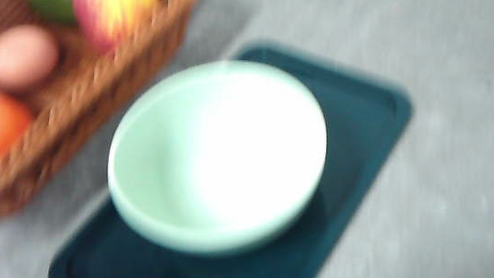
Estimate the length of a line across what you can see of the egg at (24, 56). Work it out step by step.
True span ~ 5.7 cm
Opposite edges: (24, 24), (24, 91)
Apparent span = 91 - 24 = 67 px
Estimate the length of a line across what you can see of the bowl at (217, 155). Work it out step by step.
True span ~ 12.9 cm
Opposite edges: (111, 146), (322, 167)
Apparent span = sqrt((322 - 111)**2 + (167 - 146)**2) = 212 px
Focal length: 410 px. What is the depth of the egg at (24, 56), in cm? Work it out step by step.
Distance = focal length * true span / apparent span = 410 * 5.7 / 67 = 34.9 cm
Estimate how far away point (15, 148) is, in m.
0.262
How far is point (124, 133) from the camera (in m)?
0.255
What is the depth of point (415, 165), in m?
0.304
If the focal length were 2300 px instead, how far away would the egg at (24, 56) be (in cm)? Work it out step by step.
Distance = focal length * true span / apparent span = 2300 * 5.7 / 67 = 195.7 cm
